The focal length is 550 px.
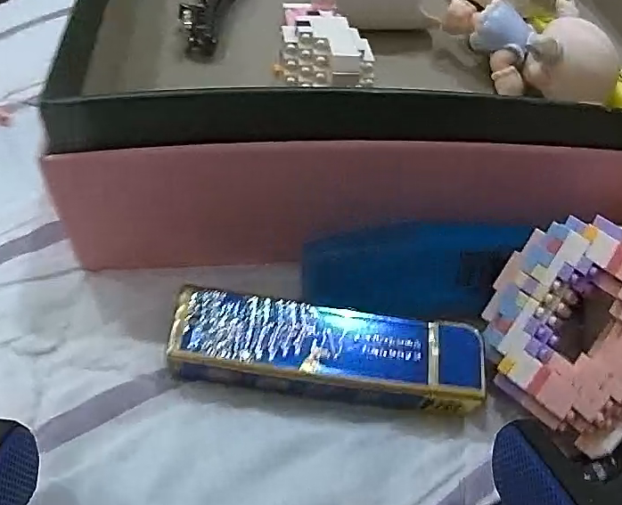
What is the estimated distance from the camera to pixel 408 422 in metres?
0.134

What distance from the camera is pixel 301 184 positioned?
13.3cm

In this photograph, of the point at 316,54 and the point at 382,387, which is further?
the point at 316,54

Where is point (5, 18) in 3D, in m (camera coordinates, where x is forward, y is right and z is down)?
(0.228, -0.152, -0.121)

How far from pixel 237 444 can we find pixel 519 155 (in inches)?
3.97

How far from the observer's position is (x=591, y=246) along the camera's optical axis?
124mm

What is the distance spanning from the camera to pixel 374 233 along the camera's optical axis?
144mm

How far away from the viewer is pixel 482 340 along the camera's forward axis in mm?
138

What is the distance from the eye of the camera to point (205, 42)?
209 mm

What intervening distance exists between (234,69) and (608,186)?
14.2 cm

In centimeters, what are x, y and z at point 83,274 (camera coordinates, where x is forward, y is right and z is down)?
(14.7, -6.5, 0.6)

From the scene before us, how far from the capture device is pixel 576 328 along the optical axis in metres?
0.132

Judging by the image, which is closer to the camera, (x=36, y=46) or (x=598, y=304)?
(x=598, y=304)

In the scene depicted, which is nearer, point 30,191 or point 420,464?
point 420,464

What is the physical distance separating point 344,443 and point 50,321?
8.5cm

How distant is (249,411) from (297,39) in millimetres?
104

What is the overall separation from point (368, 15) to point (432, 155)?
0.115 meters

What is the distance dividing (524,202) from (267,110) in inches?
3.05

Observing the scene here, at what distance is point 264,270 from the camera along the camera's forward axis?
0.154m

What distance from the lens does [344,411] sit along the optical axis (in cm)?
13.4

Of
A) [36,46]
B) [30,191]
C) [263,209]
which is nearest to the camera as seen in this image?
[263,209]

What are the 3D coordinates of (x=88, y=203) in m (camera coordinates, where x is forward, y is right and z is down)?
(0.128, -0.055, -0.012)

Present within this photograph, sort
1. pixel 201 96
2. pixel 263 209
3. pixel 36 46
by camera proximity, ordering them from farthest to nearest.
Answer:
pixel 36 46, pixel 263 209, pixel 201 96
